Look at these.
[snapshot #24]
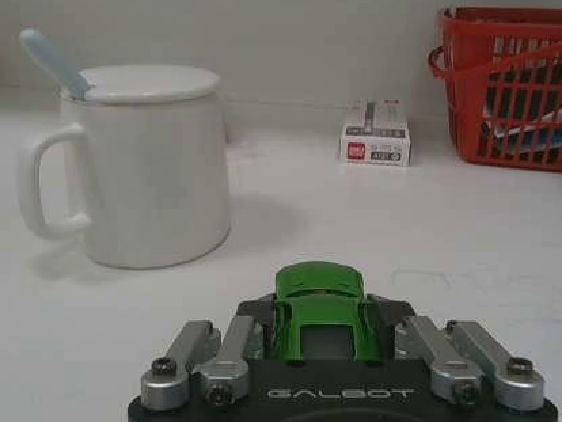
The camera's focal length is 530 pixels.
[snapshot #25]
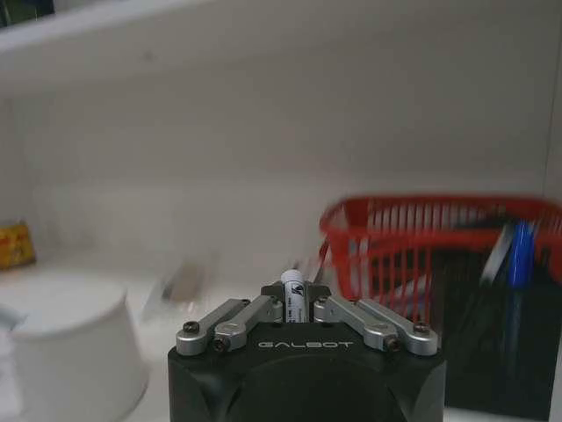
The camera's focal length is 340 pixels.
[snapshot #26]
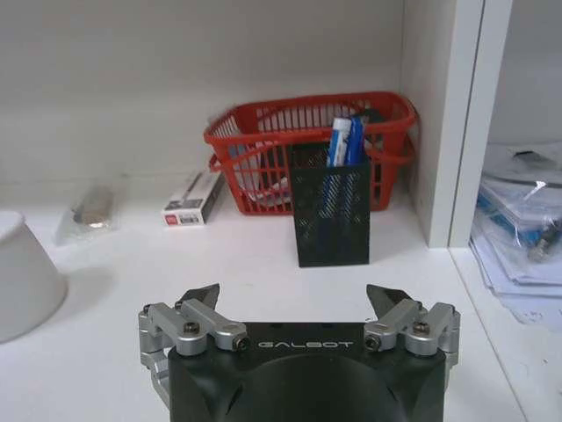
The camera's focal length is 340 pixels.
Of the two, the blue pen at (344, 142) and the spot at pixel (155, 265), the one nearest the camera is the blue pen at (344, 142).
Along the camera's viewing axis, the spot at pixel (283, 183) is 16.5in out.
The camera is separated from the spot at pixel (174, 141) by 23.6in.
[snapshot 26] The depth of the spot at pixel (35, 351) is 11.9in.
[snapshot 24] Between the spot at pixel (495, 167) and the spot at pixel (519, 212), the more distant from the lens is the spot at pixel (495, 167).
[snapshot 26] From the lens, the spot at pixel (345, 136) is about 13.1in away.
